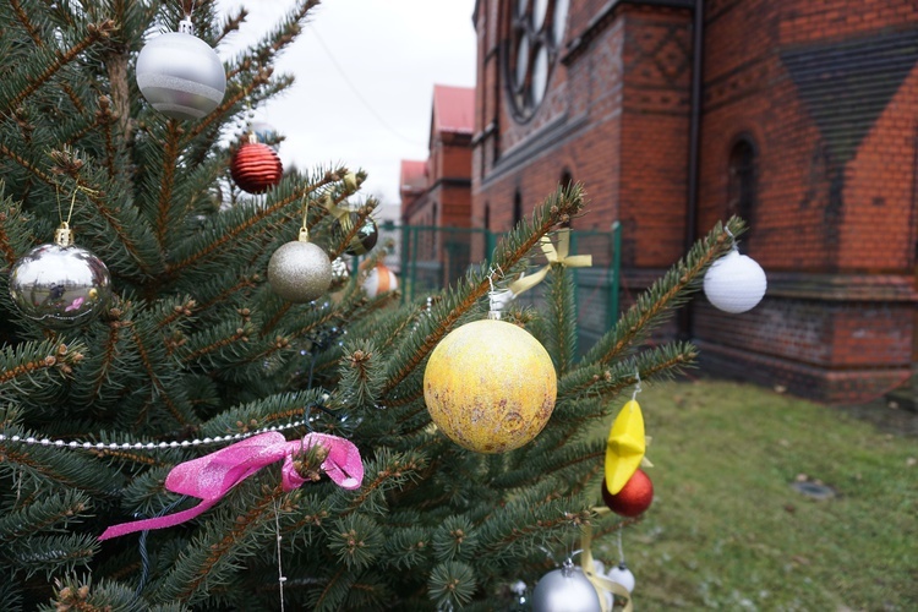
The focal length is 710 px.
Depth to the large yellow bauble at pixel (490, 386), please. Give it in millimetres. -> About 439 millimetres.
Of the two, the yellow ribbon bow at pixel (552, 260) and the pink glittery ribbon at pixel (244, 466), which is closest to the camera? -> The pink glittery ribbon is nearer.
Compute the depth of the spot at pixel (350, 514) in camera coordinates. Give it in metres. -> Somewhere near 0.515 metres.
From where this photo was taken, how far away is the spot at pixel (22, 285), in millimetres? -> Its depth is about 432 millimetres.
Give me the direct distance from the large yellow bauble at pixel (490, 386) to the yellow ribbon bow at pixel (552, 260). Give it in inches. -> Close to 8.6 inches.
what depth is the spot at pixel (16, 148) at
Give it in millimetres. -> The depth is 521 millimetres.
